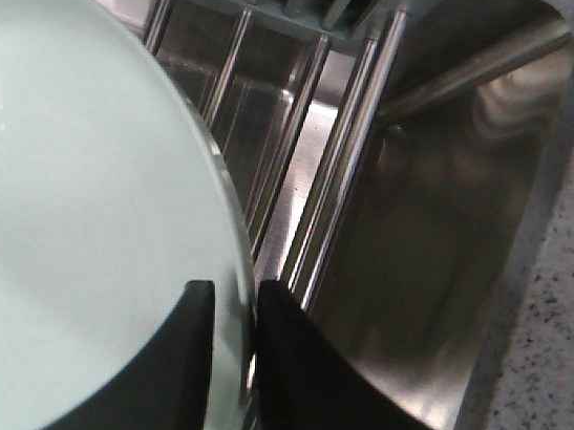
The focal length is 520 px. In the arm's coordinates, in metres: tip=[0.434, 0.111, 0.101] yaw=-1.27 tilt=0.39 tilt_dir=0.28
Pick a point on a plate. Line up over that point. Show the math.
Plate: at (68, 195)
Going straight down, the gripper lands at: (234, 320)
Gap right in the picture ≈ -0.052 m
Gap up in the picture ≈ 0.029 m
Picture right, in the arm's axes = (cos(yaw), sin(yaw)) = (cos(-1.27), sin(-1.27)) = (0.296, -0.955)
Picture up, in the arm's axes = (-sin(yaw), cos(yaw)) = (0.955, 0.296)
Move = gap right × picture right + gap up × picture up = -0.052 × (0.296, -0.955) + 0.029 × (0.955, 0.296) = (0.012, 0.058) m
Goal = tip + move = (0.434, 0.111) + (0.012, 0.058) = (0.446, 0.169) m
Distance to move = √(0.012² + 0.058²) = 0.059 m
Lined up before the move (within 0.02 m)? 0.059 ≥ 0.02, so no
